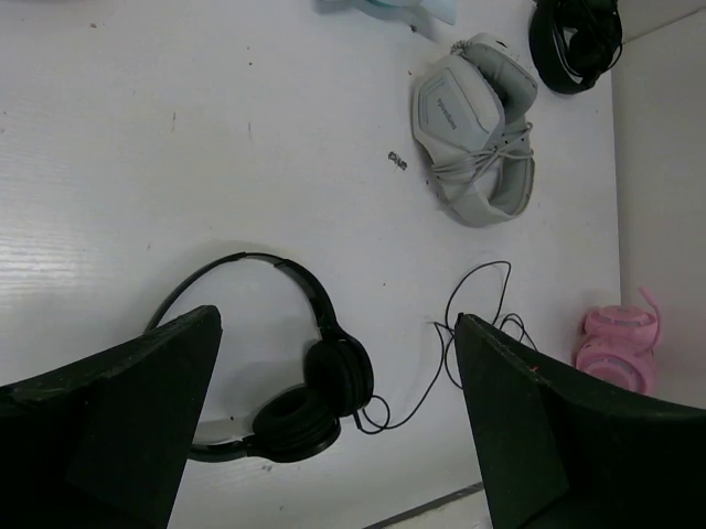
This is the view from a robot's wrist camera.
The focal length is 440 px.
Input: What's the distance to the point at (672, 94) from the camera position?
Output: 76.1 cm
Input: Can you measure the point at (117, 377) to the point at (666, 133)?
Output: 94.6 cm
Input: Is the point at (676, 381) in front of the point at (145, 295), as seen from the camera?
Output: nope
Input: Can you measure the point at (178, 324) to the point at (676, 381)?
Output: 86.9 cm
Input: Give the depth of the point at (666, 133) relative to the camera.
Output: 76.4 cm
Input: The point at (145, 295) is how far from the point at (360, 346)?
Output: 17.6 cm
